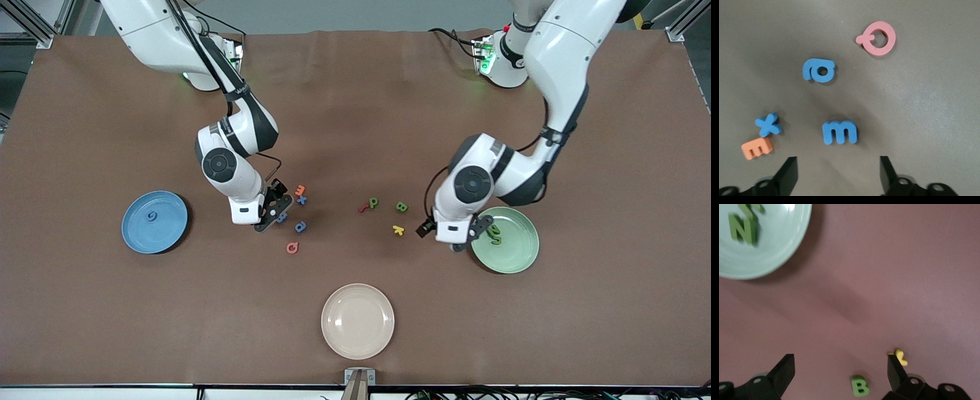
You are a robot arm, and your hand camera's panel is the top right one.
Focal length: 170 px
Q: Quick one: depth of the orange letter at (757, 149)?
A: ~195 millimeters.
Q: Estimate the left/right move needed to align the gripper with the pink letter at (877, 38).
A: 39 millimeters right.
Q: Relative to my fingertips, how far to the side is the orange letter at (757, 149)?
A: 95 millimeters left.
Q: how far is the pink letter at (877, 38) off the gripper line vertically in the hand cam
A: 121 millimeters up.
